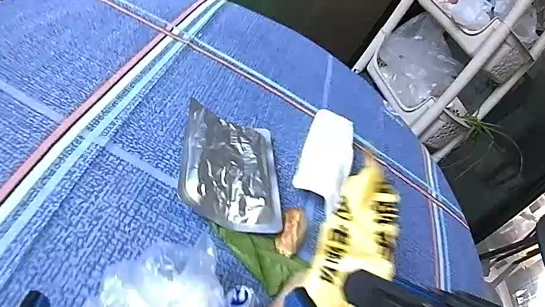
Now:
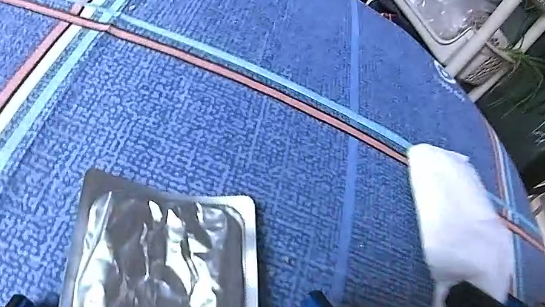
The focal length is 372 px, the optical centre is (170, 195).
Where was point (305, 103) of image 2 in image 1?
[295, 102]
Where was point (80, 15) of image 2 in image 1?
[171, 32]
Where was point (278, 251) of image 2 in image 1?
[281, 160]
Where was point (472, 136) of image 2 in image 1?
[406, 145]
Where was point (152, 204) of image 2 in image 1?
[221, 120]
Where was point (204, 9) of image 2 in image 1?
[240, 44]
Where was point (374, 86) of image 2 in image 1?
[337, 104]
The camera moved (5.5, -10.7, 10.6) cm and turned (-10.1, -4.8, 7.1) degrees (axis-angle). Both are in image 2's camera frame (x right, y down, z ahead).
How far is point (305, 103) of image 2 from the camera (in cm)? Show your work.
In image 1: (295, 102)
Lens distortion: too large to triangulate
Estimated depth ≈ 18.6 cm
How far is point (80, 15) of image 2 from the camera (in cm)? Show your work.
In image 1: (171, 32)
Lens distortion: too large to triangulate
Estimated depth ≈ 18.3 cm
